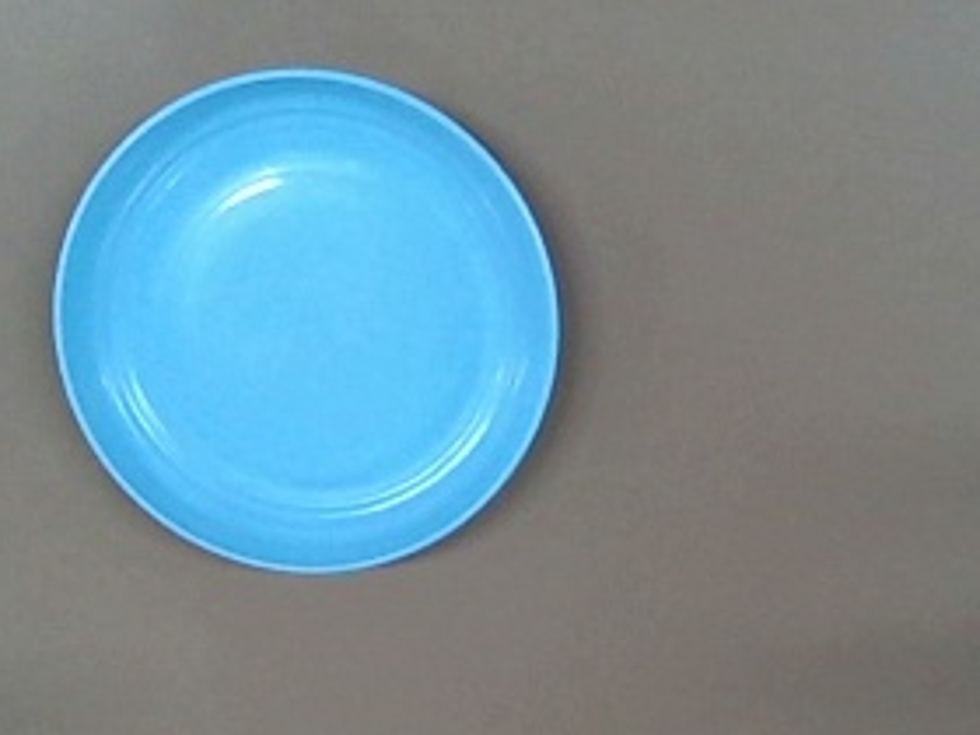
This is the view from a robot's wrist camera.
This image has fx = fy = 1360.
Prompt: The blue plate: how wide in centimeters?
Response: Around 20.2 centimetres

